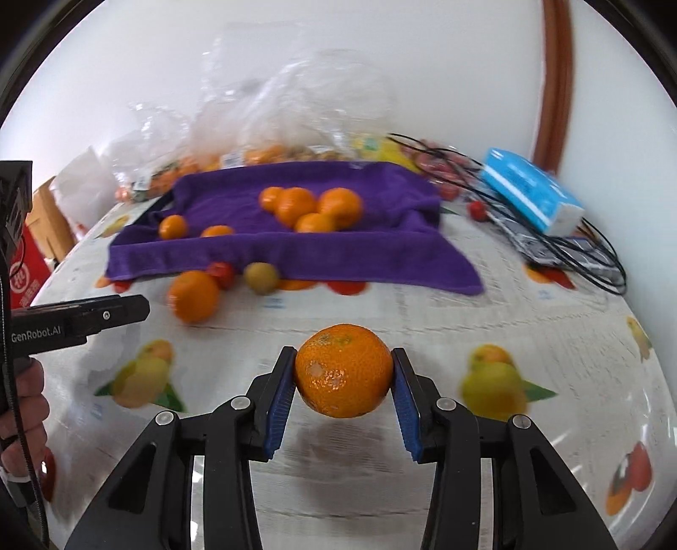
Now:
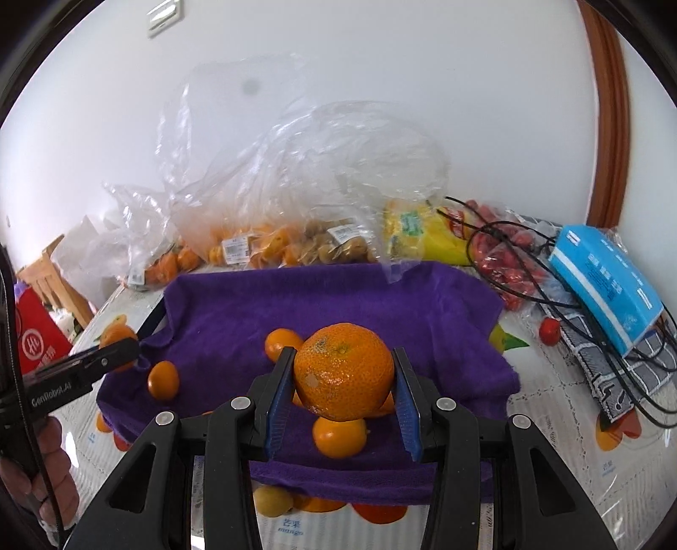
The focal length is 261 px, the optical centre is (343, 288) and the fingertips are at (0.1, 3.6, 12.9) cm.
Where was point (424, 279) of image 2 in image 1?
[379, 170]
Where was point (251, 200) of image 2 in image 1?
[253, 120]
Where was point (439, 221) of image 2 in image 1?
[393, 145]
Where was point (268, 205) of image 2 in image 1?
[266, 125]
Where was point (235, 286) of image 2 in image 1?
[233, 179]
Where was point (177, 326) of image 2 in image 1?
[184, 205]
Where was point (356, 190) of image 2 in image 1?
[332, 116]
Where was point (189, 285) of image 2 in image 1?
[194, 181]
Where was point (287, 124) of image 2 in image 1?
[290, 66]
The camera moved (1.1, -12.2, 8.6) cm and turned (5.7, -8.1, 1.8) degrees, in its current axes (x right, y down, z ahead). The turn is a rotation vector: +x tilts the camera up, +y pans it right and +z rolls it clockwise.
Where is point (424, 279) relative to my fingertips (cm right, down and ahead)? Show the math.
Same point in image 1: (379, 170)
Lens distortion: too large to triangulate
Estimated depth ≈ 25.5 cm
Right of the camera ≈ 8.2 cm
Down from the camera ≈ -0.9 cm
From the fingertips = (right, down, depth) - fingertips = (8.2, -0.9, 25.5) - (0.1, 3.6, 12.9) = (8.1, -4.5, 12.6) cm
Would closing now pinch that exact spot? no
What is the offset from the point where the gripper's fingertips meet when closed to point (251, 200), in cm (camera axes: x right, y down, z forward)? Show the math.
Same point in image 1: (253, 120)
Lens distortion: too large to triangulate
Estimated depth ≈ 28.4 cm
Right of the camera ≈ -11.0 cm
Down from the camera ≈ -10.4 cm
From the fingertips = (right, down, depth) - fingertips = (-11.0, -10.4, 28.4) - (0.1, 3.6, 12.9) = (-11.1, -14.0, 15.5) cm
Would closing now pinch that exact spot? no
